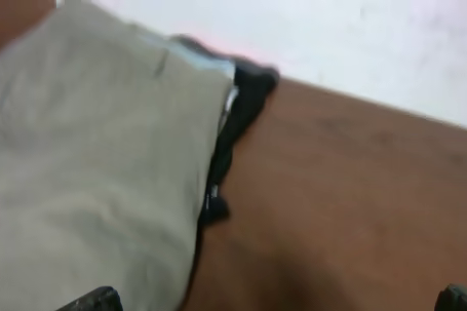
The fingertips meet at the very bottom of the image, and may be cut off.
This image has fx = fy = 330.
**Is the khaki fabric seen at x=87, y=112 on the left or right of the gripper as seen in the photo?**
left

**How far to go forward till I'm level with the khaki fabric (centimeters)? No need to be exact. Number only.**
29

